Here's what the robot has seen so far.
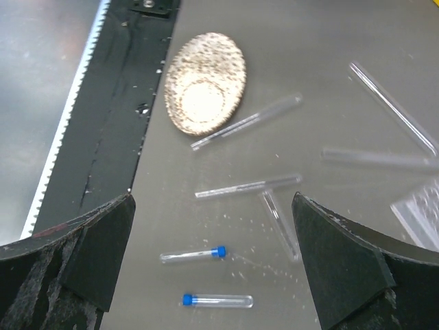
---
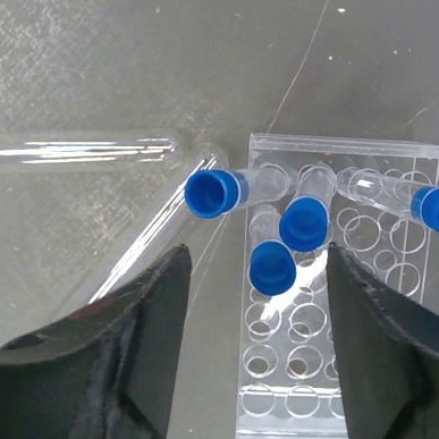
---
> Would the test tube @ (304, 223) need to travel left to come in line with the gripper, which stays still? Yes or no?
yes
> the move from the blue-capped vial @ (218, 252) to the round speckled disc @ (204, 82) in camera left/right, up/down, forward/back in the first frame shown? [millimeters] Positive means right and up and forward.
-21, 235, 60
